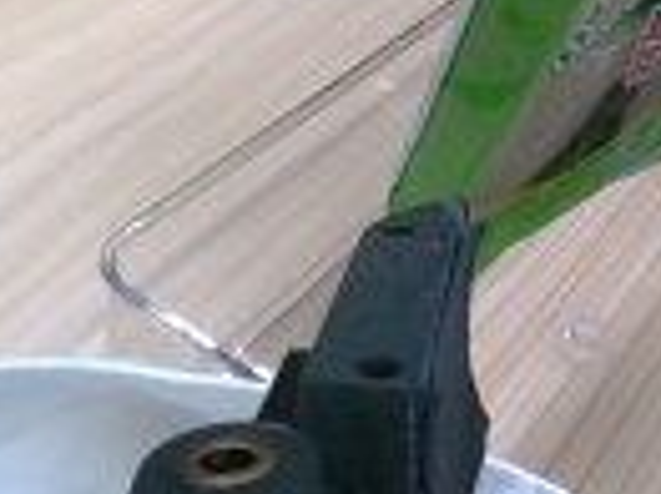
- measured depth of the container at (254, 173) (cm): 35.8
- measured depth of the spot at (365, 42) (cm): 41.7
- measured depth of the spot at (37, 47) (cm): 38.0
- measured depth of the spot at (608, 274) (cm): 35.5
- measured depth of the spot at (552, 103) (cm): 21.0
- measured depth of the spot at (335, 466) (cm): 8.1
